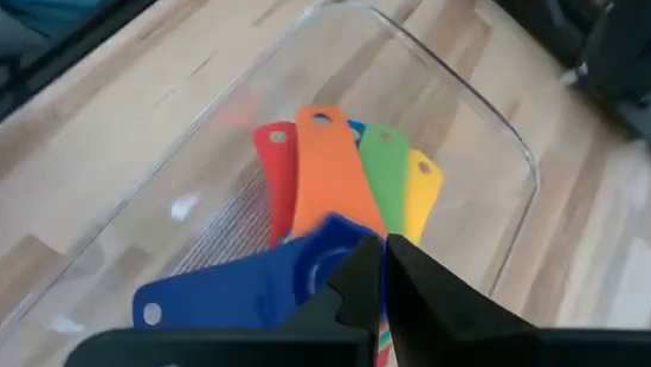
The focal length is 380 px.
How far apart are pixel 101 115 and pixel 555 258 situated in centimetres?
36.9

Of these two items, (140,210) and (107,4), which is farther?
(107,4)

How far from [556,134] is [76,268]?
1.331 feet

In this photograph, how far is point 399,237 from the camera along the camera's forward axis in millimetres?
102

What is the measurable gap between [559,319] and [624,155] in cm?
20.0

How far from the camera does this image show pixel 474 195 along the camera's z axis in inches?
12.51

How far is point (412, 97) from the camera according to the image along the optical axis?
32.4 cm

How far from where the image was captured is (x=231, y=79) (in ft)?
0.921

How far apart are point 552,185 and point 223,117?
0.969 ft

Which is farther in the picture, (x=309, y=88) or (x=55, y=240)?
(x=309, y=88)

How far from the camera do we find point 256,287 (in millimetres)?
180

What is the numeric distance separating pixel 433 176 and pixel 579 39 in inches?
10.76

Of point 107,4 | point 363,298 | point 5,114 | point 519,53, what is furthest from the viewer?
point 519,53

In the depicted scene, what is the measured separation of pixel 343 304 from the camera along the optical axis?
0.066m

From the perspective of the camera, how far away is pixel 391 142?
23.4cm

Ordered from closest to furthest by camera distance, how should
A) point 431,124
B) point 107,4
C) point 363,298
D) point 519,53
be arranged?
point 363,298 < point 107,4 < point 431,124 < point 519,53

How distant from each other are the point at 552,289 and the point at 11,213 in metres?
0.389

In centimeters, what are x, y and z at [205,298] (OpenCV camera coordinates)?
(-5.5, 5.3, 18.0)

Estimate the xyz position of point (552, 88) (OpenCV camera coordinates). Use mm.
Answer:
(231, -97, 378)

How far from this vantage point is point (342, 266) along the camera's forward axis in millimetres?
83

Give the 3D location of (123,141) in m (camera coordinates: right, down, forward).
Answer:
(-0.127, -0.026, 0.249)

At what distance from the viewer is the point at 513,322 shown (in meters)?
0.060

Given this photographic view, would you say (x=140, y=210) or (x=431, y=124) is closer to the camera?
(x=140, y=210)
